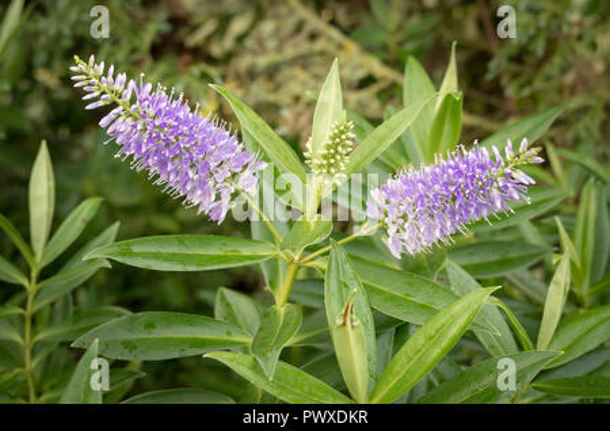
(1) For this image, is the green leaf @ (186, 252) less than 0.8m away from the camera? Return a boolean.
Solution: True
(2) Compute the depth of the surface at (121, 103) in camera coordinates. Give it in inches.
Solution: 13.5in
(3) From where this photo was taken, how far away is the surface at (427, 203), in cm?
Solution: 34.8cm
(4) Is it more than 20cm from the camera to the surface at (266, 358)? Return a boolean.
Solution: True
